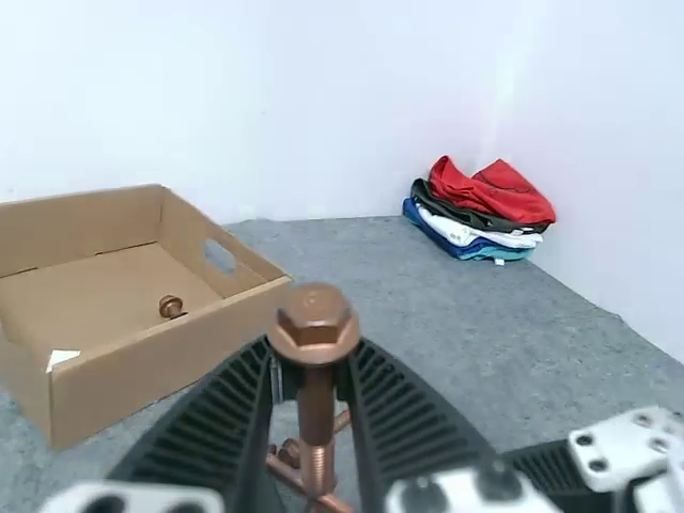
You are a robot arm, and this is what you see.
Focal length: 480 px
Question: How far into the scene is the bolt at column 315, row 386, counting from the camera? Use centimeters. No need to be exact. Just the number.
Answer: 12

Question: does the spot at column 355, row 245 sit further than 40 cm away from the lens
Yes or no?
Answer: Yes

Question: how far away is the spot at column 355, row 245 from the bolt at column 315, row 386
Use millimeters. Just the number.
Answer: 516

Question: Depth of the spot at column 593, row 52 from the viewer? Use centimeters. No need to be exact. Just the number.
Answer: 65

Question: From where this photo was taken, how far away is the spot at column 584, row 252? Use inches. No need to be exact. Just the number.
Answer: 27

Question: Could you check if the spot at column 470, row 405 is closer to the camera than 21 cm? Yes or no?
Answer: No

